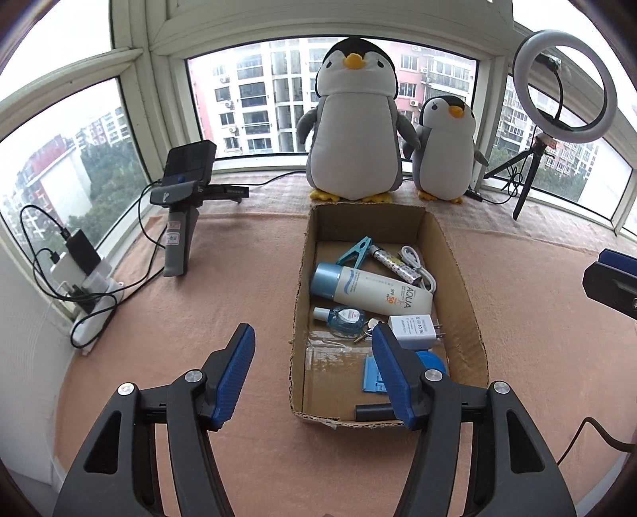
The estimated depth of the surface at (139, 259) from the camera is 0.356 m.
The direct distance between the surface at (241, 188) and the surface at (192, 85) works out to 0.330 m.
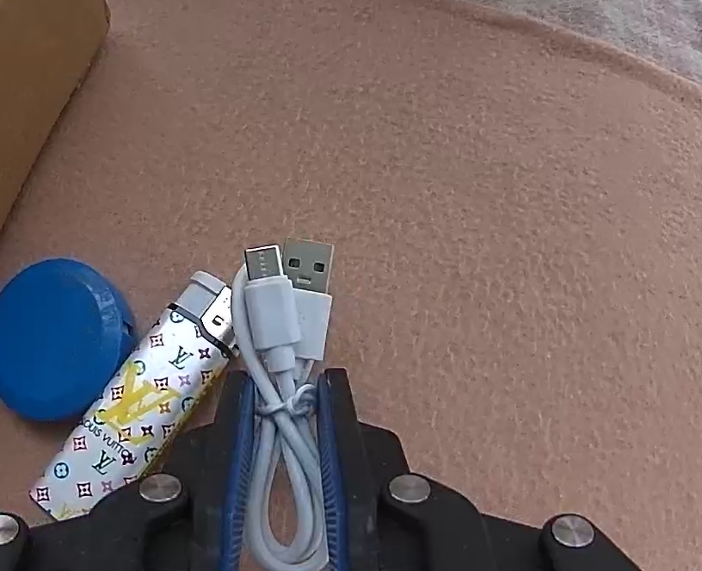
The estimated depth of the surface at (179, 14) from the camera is 0.190 m.
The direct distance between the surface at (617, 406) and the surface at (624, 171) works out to 0.083 m.
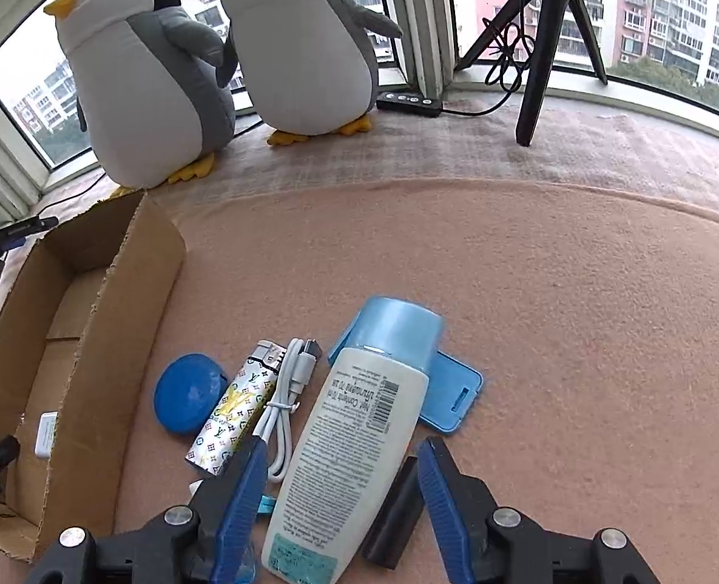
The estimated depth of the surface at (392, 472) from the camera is 0.144 m.
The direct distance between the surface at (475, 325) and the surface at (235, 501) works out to 0.161 m.
